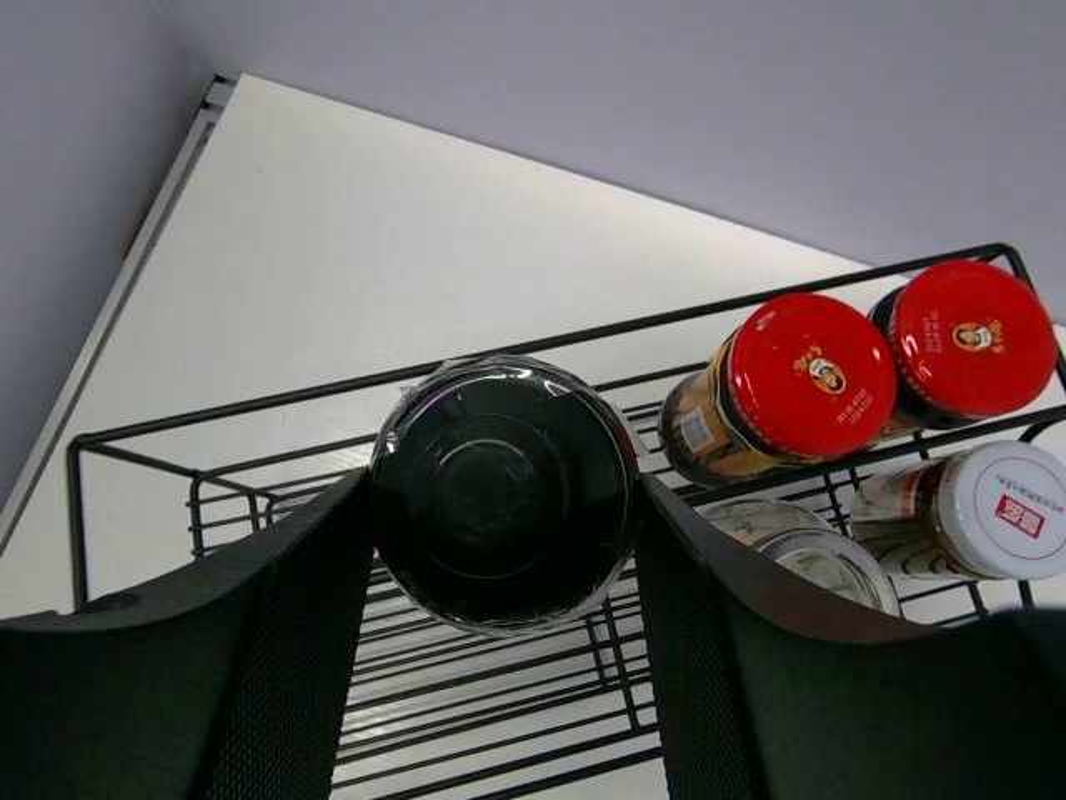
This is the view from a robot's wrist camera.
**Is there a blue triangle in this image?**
no

